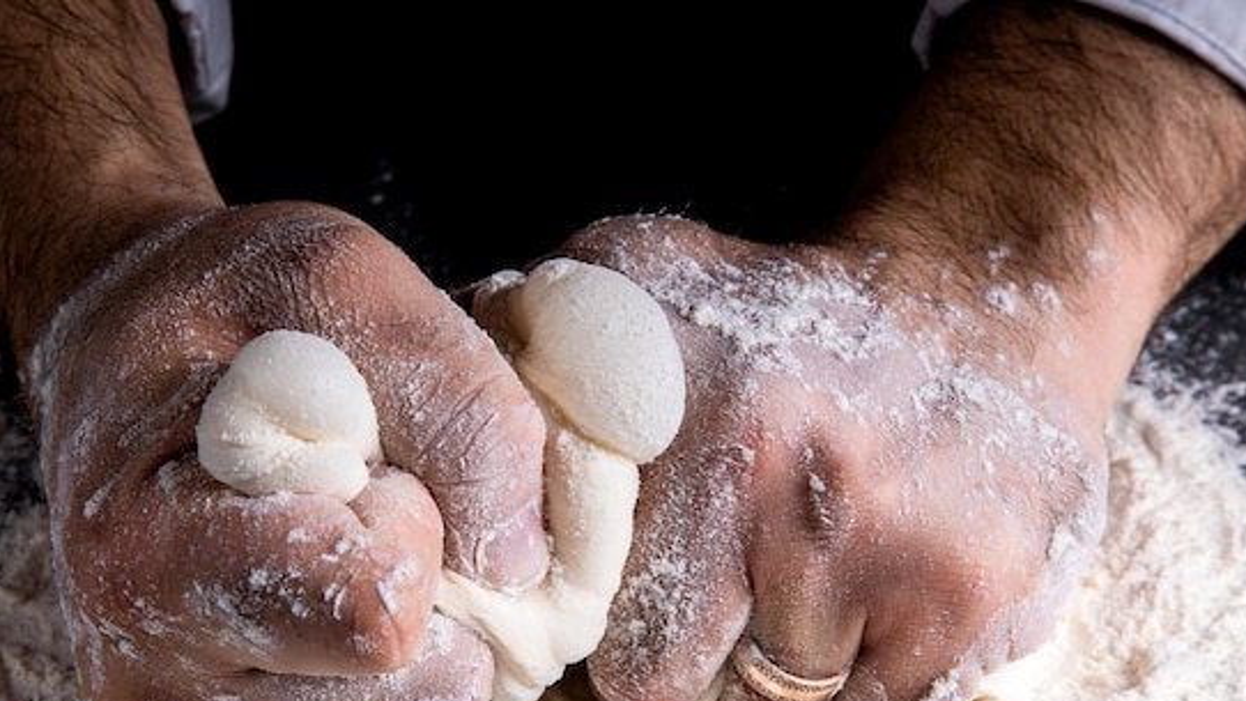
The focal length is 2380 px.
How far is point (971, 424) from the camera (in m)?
0.484
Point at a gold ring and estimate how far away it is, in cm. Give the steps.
Position in the image: (782, 679)
Edges: (734, 660), (831, 697)
Span in the image = sqrt((831 - 734)**2 + (697 - 660)**2) = 104 px
Real span ~ 2.1 cm
Depth = focal length * real span / span in the image = 2380 * 2.1 / 104 = 48.1 cm
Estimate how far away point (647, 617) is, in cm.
47.2
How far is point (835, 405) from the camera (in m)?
0.474
